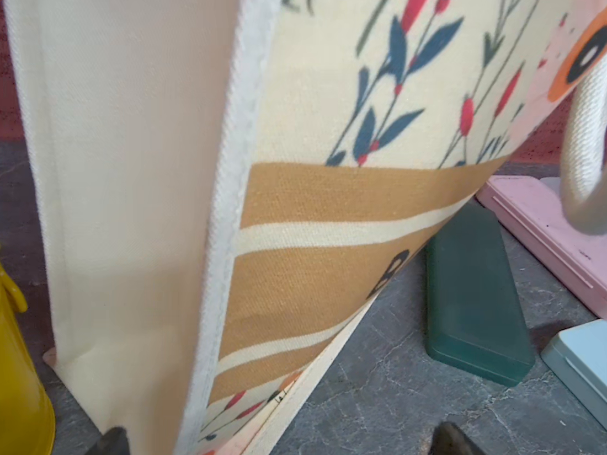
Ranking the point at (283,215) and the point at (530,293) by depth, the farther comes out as the point at (530,293).
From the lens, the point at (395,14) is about 8.2 cm away.
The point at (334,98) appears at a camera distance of 8.6 cm.
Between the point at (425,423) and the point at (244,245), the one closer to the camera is the point at (244,245).
